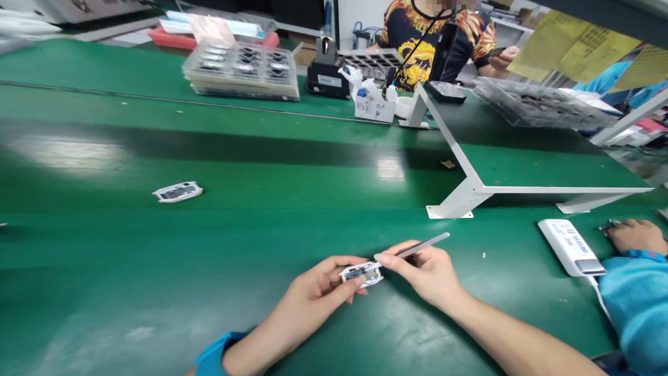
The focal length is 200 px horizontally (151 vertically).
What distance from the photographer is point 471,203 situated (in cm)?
26.3

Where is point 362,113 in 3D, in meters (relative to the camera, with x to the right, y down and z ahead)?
(0.081, -0.285, 0.595)

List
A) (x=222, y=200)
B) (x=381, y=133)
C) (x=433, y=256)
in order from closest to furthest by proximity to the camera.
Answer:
(x=433, y=256) → (x=222, y=200) → (x=381, y=133)

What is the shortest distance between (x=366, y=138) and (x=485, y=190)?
40.4 centimetres

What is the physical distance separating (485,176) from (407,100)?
488mm

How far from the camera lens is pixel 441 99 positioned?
41.4 centimetres

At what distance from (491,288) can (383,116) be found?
0.616 meters

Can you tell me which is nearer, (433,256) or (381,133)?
(433,256)

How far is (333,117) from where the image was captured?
0.619m

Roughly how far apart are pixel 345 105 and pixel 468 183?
1.839 feet

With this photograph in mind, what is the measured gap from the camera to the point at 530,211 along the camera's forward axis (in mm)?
328

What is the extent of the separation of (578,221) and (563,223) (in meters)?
0.115

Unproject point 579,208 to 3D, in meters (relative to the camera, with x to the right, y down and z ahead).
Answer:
(0.584, 0.063, 0.306)

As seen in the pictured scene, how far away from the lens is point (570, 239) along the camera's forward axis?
24.5cm

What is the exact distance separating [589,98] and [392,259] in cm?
102.6

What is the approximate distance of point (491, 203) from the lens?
352 millimetres

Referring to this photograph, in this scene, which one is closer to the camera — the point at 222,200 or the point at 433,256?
the point at 433,256

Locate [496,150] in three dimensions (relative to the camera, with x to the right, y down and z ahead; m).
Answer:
(0.280, -0.094, 0.283)

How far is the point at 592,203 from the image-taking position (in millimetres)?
284

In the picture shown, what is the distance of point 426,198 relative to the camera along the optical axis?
0.375 meters

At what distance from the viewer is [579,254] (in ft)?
0.732

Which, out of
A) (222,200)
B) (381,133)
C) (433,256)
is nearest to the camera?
(433,256)
